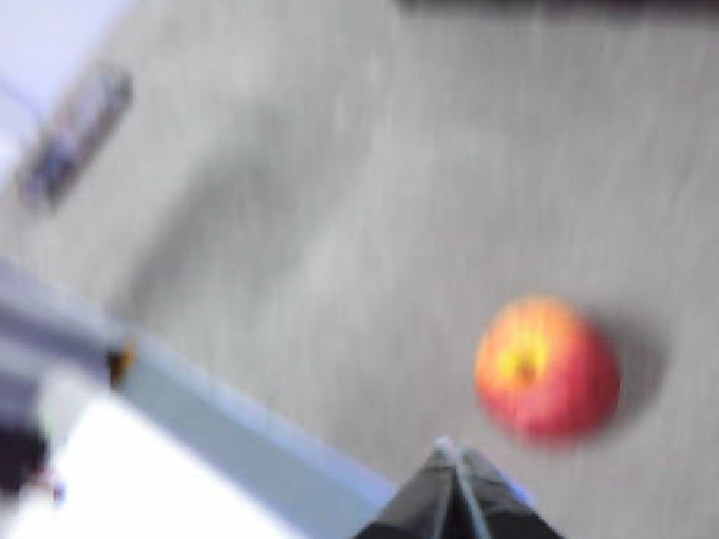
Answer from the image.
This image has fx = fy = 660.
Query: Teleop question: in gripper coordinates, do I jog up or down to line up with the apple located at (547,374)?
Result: down
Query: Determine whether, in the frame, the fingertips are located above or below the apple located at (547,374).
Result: below
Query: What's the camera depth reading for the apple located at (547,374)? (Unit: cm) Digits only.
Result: 31.2
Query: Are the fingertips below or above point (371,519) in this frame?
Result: above
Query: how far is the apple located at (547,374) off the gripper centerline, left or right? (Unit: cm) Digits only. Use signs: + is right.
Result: 4.4
